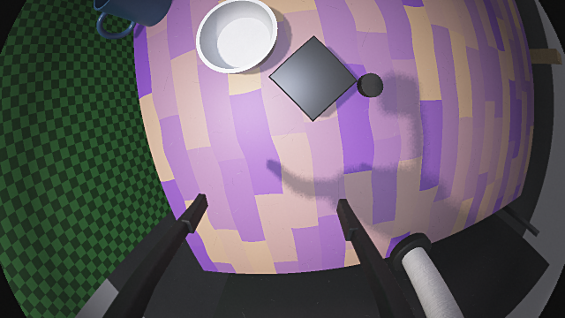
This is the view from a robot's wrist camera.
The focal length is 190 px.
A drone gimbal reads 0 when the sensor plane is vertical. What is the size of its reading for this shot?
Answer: approx. 72°
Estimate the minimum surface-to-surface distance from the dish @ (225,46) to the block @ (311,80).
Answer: approx. 21 mm
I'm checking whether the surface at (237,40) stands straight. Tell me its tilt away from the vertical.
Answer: approx. 90°
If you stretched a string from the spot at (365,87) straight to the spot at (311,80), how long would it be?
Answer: approx. 80 mm
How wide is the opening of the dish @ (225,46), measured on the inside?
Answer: approx. 85 mm
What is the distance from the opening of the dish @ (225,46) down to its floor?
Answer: approx. 34 mm
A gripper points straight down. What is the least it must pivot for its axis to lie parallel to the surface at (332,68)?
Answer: approx. 90°
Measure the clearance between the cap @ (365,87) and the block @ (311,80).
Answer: approx. 18 mm
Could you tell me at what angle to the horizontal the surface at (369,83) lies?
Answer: approx. 0°
